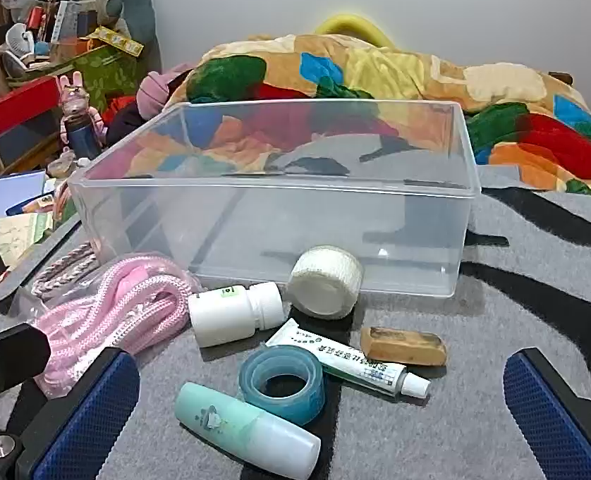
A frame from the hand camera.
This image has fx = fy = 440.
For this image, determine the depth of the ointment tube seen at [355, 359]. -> 0.201m
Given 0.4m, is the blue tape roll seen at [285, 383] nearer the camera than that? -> Yes
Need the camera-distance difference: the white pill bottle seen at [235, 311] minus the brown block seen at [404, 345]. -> 0.030m
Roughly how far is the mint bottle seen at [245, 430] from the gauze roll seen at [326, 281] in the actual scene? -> 0.090m
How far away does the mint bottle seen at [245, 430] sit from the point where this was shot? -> 0.170m
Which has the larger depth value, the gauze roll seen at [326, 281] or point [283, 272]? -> Point [283, 272]
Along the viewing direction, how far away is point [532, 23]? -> 1.395m
